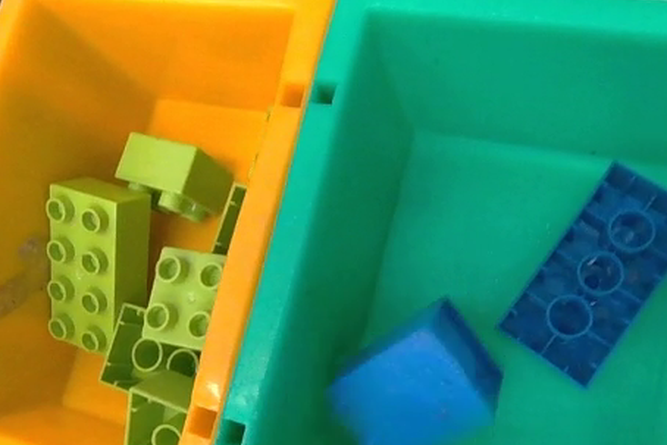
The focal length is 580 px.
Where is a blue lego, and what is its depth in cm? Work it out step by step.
Position in the image: (575, 312)
Edges: (544, 357), (662, 190)
Apparent size = √((662 − 544)² + (357 − 190)²) = 204 px
Real size ≈ 6.1 cm
Distance = focal length × real size ÷ apparent size = 580 × 6.1 ÷ 204 = 17.3 cm
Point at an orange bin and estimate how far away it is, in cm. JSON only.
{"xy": [94, 56], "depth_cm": 21.6}
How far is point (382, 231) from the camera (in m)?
0.21
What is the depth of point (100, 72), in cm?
22.4
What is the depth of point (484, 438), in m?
0.20
